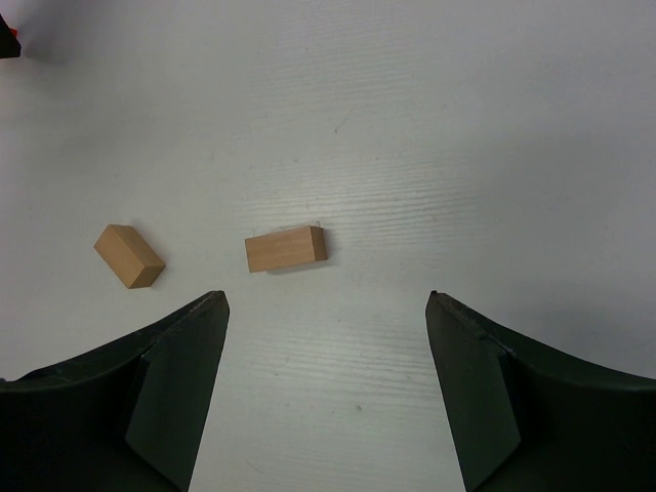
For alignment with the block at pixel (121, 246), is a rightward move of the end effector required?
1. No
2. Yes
1
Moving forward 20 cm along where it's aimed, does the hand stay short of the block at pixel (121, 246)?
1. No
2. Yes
1
